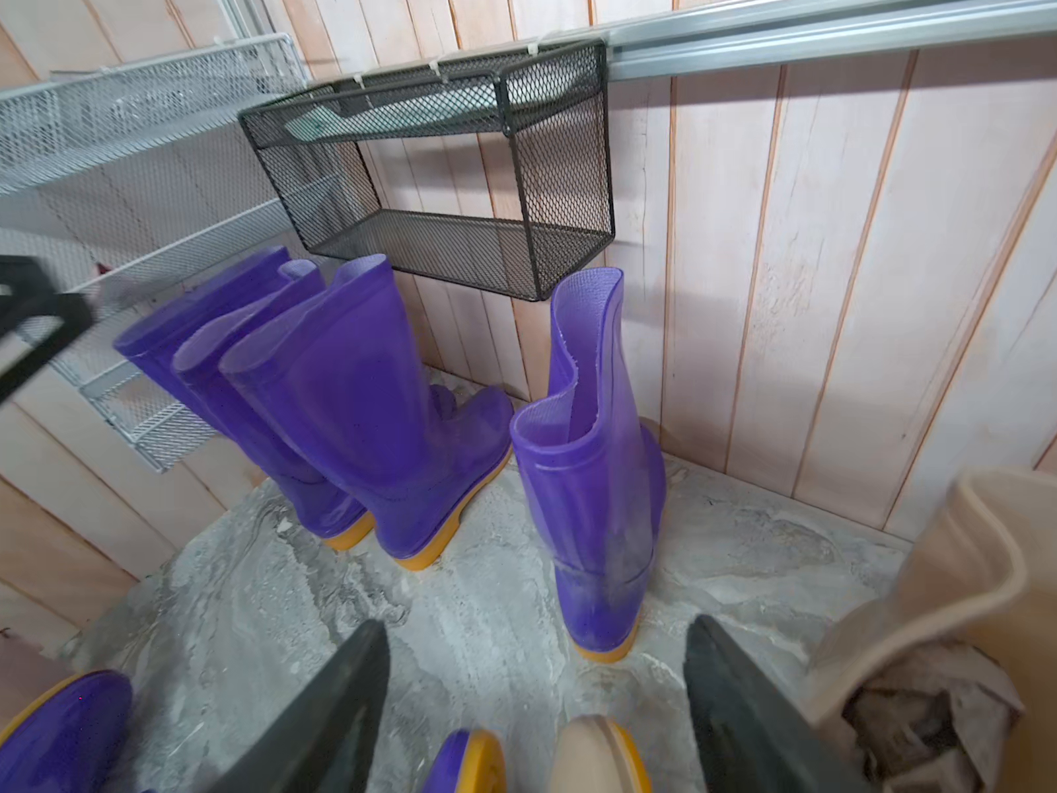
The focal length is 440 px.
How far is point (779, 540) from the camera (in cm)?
42.3
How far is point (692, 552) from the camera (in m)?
0.431
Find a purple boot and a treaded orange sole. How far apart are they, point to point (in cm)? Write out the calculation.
Purple boot: at (589, 458), depth ≈ 19.5 cm
Treaded orange sole: at (427, 557), depth ≈ 46.6 cm
Difference in the image plane ≈ 19.5 cm
Depth difference = 46.6 - 19.5 = 27.1 cm
Total distance = √(difference in the image plane² + depth difference²) = √(19.5² + 27.1²) = 33.4 cm
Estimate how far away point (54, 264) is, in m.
0.448
